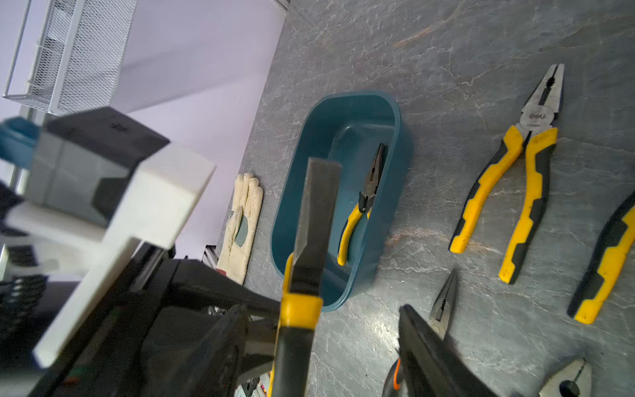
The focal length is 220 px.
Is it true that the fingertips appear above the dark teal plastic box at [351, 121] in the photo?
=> No.
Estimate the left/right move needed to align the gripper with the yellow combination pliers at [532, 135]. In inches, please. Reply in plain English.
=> Close to 7.1 in right.
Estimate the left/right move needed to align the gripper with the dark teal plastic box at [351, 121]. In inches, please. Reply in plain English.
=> Close to 1.8 in right.
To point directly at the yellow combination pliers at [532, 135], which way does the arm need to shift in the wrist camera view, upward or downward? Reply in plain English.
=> Up in the wrist-cam view.
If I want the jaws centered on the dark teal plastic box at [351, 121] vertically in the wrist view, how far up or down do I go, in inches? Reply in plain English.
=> Nudge it 1.1 in up.
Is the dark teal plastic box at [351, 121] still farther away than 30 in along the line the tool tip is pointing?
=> No.
